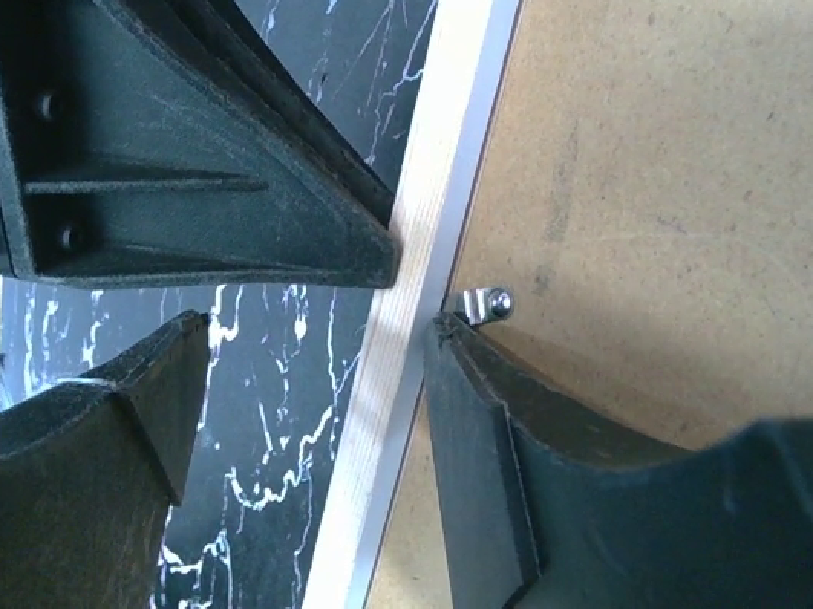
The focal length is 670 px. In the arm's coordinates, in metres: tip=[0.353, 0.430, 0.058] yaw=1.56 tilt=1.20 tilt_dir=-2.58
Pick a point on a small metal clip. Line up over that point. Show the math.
Small metal clip: pixel (487, 305)
Where the gripper would land: (373, 322)
Error right in the image: about 0.028 m
Error up in the image: about 0.004 m
Image right, in the arm's axes = (cos(yaw), sin(yaw)) = (cos(1.56), sin(1.56)) = (0.011, 1.000)
Image up, in the arm's axes = (-sin(yaw), cos(yaw)) = (-1.000, 0.011)
Move = error right * image right + error up * image up = 0.028 * (0.011, 1.000) + 0.004 * (-1.000, 0.011) = (-0.004, 0.028) m
New position = tip + move = (0.353, 0.430) + (-0.004, 0.028) = (0.349, 0.458) m
Distance to move = sqrt((-0.004)^2 + 0.028^2) = 0.028 m
Lined up before moving (within 0.02 m)? 0.028 >= 0.02, so no
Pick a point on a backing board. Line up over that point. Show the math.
Backing board: pixel (769, 103)
Where the gripper would land: (373, 322)
Error right in the image: about 0.084 m
Error up in the image: about 0.038 m
Image right, in the arm's axes = (cos(yaw), sin(yaw)) = (cos(1.56), sin(1.56)) = (0.011, 1.000)
Image up, in the arm's axes = (-sin(yaw), cos(yaw)) = (-1.000, 0.011)
Move = error right * image right + error up * image up = 0.084 * (0.011, 1.000) + 0.038 * (-1.000, 0.011) = (-0.037, 0.084) m
New position = tip + move = (0.353, 0.430) + (-0.037, 0.084) = (0.316, 0.514) m
Distance to move = sqrt((-0.037)^2 + 0.084^2) = 0.092 m
Lined up before moving (within 0.02 m)? 0.092 >= 0.02, so no
